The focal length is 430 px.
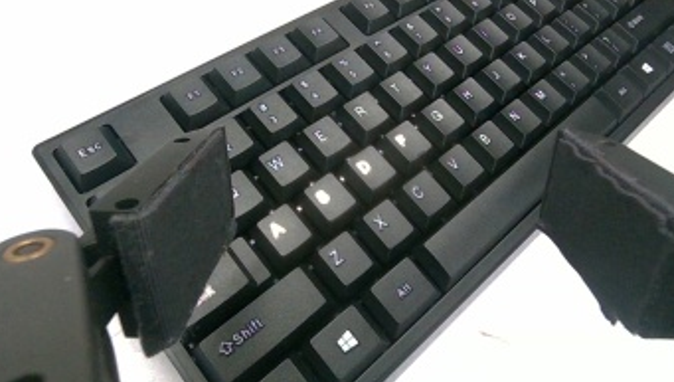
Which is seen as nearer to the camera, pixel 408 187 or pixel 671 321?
pixel 671 321

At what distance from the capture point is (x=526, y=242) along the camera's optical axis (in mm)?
165

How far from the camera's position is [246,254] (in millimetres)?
133

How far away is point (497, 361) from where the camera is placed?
14.4 cm

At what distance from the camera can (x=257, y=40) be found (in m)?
0.17

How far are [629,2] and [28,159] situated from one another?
0.28 metres

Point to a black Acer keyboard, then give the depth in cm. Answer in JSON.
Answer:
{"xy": [416, 125], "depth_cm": 16.4}

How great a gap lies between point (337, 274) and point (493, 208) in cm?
6.2

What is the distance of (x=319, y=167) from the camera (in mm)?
151

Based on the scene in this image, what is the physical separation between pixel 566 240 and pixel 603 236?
0.01m

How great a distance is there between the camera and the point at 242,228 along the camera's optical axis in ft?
0.45

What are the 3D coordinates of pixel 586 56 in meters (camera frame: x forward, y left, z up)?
(0.189, -0.113, 0.061)

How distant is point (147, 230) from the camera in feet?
0.23

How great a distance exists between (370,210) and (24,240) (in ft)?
0.31

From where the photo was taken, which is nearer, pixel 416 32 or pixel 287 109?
pixel 287 109

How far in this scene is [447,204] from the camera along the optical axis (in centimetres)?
14.9

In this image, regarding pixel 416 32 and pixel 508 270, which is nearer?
pixel 508 270

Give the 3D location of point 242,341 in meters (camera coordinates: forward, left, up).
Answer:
(0.121, 0.026, -0.042)
